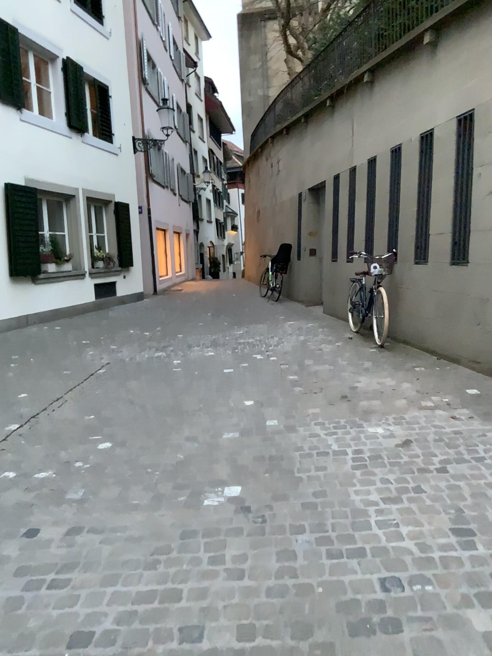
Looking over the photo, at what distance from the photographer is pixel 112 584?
2131mm

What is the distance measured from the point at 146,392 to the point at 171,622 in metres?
3.11

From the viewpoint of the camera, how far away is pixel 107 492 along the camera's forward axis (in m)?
2.94

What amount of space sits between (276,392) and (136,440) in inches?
54.8

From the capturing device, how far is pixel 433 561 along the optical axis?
213 cm

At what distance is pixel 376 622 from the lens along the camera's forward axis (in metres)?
1.83

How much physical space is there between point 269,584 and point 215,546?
0.36m

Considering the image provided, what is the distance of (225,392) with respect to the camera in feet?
15.6

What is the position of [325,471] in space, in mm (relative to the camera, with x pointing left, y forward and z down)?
(-447, 3023, 836)

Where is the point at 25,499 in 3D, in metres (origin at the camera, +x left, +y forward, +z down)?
(1.17, 2.92, 0.96)

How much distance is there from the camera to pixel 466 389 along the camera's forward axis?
4207 mm

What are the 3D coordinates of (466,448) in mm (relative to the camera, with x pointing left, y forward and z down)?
(-1285, 3160, 741)

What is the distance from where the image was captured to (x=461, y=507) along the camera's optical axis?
251cm

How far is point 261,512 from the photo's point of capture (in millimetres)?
2611

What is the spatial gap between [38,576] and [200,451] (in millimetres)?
1376

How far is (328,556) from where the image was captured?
221 cm

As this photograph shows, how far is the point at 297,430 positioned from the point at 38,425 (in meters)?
1.98
